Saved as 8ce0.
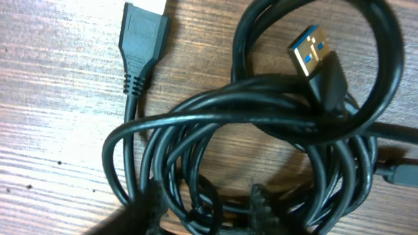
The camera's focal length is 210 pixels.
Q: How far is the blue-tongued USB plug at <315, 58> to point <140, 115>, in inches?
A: 3.6 in
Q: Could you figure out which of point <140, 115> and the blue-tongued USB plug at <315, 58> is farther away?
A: point <140, 115>
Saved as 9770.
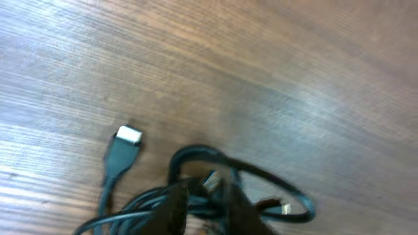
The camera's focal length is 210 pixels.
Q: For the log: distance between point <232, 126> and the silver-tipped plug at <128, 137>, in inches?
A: 3.2 in
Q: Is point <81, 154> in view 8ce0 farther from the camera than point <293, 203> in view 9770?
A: nope
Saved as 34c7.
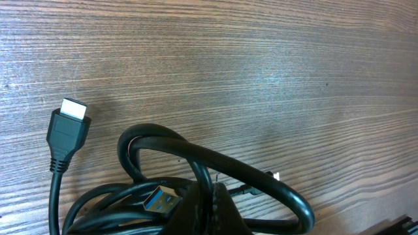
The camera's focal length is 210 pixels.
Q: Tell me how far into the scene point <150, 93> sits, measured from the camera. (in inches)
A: 7.0 in
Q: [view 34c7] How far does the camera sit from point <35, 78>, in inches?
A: 5.7 in
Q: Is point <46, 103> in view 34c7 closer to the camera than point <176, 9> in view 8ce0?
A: nope
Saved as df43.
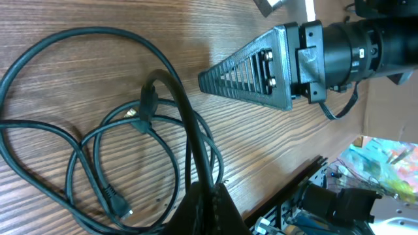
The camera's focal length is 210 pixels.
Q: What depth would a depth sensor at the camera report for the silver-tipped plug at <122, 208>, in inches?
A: 8.8 in
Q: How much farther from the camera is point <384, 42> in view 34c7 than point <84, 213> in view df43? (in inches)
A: 3.5 in
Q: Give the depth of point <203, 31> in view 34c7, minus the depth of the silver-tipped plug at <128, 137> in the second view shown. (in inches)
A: 1.3 in
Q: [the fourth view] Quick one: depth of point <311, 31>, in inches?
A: 6.1 in
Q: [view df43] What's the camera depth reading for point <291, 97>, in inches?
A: 6.5 in
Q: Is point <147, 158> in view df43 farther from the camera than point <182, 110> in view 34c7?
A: yep
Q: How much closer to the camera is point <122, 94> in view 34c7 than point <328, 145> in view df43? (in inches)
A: 17.0 in
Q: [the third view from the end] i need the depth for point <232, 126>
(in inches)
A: 6.9 in
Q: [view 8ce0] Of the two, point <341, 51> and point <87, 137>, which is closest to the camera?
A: point <341, 51>
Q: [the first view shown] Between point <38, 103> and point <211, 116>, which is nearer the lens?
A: point <211, 116>
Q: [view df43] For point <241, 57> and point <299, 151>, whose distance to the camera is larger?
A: point <299, 151>
